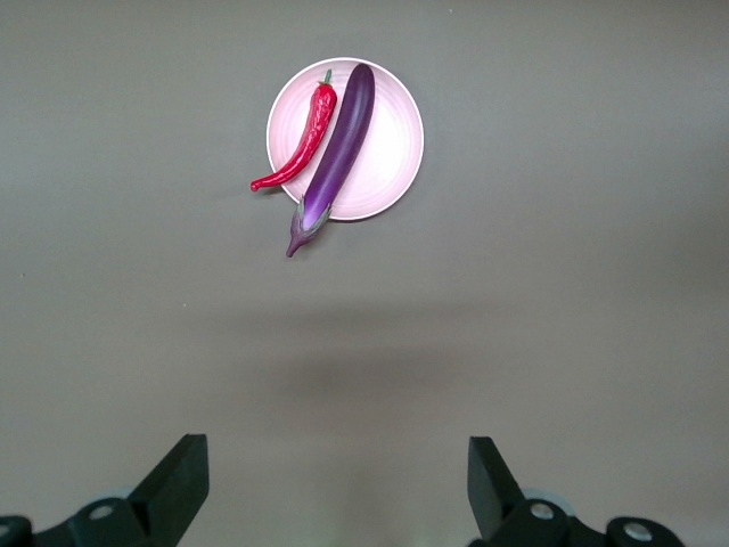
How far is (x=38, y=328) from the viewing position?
24.08 inches

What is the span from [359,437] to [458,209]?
0.354 m

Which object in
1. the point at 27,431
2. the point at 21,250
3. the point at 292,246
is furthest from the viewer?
the point at 27,431

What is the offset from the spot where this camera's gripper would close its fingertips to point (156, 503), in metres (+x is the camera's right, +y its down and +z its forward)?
(-0.045, -0.003, -0.050)

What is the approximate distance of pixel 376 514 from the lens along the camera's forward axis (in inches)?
26.10

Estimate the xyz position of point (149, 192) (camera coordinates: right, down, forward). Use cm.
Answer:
(-29.0, -11.5, 58.4)

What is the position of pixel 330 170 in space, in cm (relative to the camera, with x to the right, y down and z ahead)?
(-4.5, -13.1, 53.6)

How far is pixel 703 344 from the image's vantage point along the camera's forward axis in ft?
2.048

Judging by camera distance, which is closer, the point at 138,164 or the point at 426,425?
the point at 138,164

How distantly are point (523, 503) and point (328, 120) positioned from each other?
1.697 feet

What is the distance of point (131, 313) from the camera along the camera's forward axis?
610mm

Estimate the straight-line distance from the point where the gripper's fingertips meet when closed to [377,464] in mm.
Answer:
530

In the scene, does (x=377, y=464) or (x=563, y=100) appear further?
(x=377, y=464)

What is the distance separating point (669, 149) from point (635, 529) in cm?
63.6

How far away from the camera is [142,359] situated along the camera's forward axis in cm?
62.0

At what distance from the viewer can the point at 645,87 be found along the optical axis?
22.42 inches

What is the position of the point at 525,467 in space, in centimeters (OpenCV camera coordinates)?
(23.5, 28.2, 65.3)

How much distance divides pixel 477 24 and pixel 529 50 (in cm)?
7.4

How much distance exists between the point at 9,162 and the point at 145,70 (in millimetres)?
219

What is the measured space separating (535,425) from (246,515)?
45.2cm

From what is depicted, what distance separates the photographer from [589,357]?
62.6 cm

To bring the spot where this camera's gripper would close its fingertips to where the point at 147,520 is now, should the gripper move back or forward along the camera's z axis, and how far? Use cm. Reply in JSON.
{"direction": "back", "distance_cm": 5.3}

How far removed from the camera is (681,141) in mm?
580

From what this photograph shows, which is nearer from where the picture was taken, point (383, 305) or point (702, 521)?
point (383, 305)

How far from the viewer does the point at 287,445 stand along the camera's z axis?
64.3 centimetres

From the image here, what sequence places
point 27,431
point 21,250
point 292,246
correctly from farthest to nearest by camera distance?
1. point 27,431
2. point 21,250
3. point 292,246

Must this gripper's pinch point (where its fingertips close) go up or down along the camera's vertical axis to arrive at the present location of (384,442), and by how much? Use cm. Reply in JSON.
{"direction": "down", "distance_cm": 17.8}
